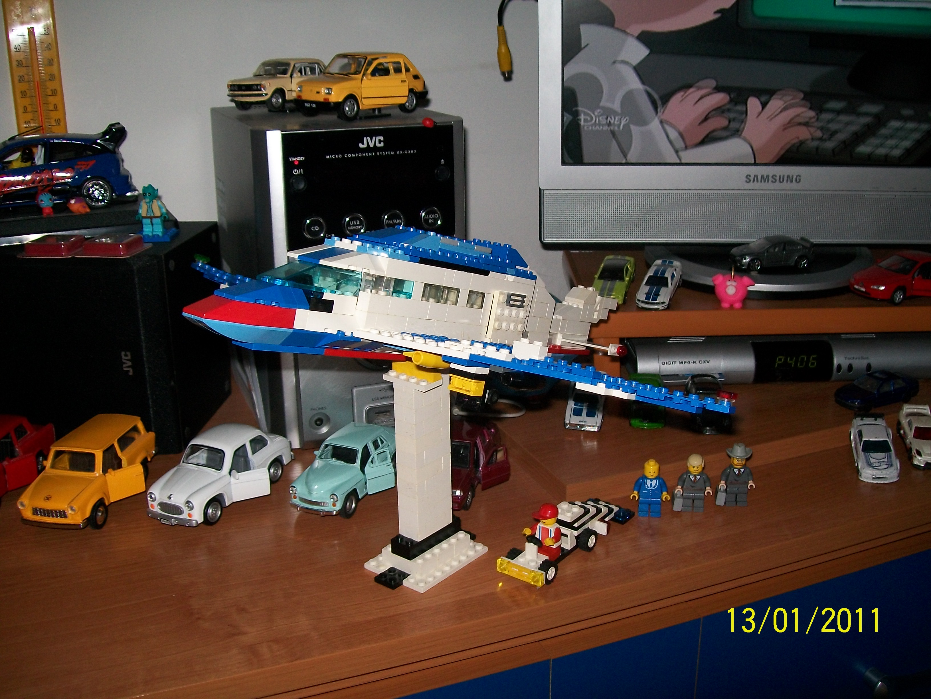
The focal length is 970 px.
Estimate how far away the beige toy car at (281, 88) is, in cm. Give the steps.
Edge pixels: (226, 93), (323, 63)
Actual size ≈ 9.0 cm
Size in the image = √((323 - 226)² + (93 - 63)²) = 102 px
Depth = focal length × actual size / size in the image = 970 × 9.0 / 102 = 85.6 cm
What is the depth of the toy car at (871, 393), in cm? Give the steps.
Edge pixels: (835, 401), (917, 379)
Actual size ≈ 7.4 cm
Size in the image = √((917 - 835)² + (401 - 379)²) = 85 px
Depth = focal length × actual size / size in the image = 970 × 7.4 / 85 = 84.4 cm
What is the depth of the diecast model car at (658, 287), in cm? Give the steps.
Edge pixels: (671, 260), (648, 308)
Actual size ≈ 4.9 cm
Size in the image = √((671 - 648)² + (308 - 260)²) = 53 px
Depth = focal length × actual size / size in the image = 970 × 4.9 / 53 = 89.7 cm
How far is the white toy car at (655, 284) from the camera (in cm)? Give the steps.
Edge pixels: (671, 260), (648, 308)
Actual size ≈ 4.9 cm
Size in the image = √((671 - 648)² + (308 - 260)²) = 53 px
Depth = focal length × actual size / size in the image = 970 × 4.9 / 53 = 89.7 cm
